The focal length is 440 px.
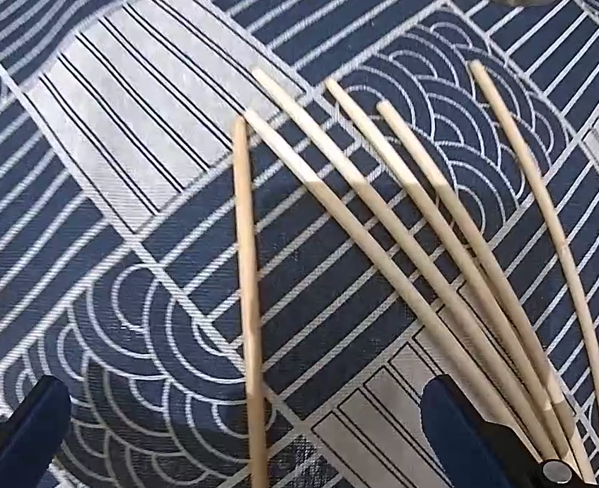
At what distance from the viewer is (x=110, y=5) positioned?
13.3cm

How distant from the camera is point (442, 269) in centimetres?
13.2

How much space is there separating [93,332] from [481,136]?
142mm

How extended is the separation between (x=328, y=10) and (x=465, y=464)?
0.146m

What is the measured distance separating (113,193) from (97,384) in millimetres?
59

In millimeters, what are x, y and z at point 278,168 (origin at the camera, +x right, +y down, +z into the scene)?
(-6, -23, 131)

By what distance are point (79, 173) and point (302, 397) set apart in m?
0.098

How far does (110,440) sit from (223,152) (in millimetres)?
96

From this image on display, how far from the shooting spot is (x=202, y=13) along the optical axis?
0.136 metres

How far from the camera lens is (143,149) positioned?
127mm

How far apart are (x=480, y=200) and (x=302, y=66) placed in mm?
73

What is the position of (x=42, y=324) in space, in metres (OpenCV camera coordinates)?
(-0.080, 0.025, 0.117)

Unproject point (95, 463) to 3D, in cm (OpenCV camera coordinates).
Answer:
(-6.3, 6.9, 11.3)

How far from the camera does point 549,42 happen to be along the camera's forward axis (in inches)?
5.87

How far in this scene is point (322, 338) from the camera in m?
0.125

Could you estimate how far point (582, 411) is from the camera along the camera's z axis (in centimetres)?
13.0

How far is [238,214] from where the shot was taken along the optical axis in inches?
4.96

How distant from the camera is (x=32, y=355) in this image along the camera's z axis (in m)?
0.116
